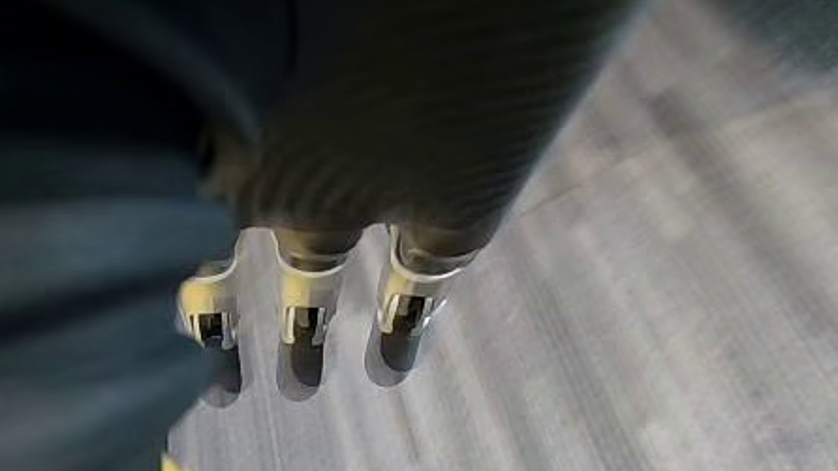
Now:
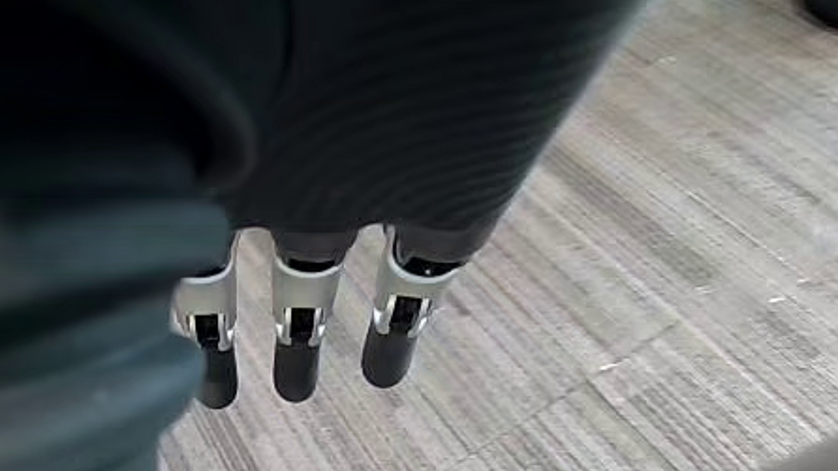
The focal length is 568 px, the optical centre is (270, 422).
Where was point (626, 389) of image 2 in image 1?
out of view
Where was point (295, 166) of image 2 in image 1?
on the gripper
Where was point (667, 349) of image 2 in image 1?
out of view
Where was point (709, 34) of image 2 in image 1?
out of view
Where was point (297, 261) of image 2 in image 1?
on the gripper
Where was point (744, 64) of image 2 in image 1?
out of view
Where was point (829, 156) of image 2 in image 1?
out of view
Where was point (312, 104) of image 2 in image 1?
on the gripper
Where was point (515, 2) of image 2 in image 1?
on the gripper
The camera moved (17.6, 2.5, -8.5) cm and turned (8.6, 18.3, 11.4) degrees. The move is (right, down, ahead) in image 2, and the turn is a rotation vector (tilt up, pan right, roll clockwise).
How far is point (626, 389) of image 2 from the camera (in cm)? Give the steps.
In image 1: out of view, so can't triangulate
Estimated depth ≈ 55.9 cm
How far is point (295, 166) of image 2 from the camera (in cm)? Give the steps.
In image 1: it moves with the camera, so can't triangulate
Estimated depth ≈ 6.9 cm
